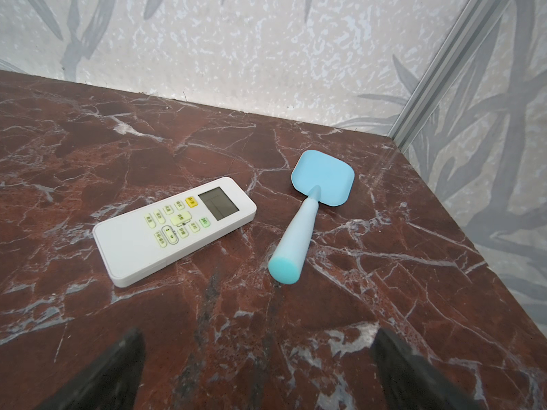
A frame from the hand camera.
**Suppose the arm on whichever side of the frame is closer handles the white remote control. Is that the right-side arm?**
no

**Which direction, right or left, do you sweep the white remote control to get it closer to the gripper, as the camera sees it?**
right

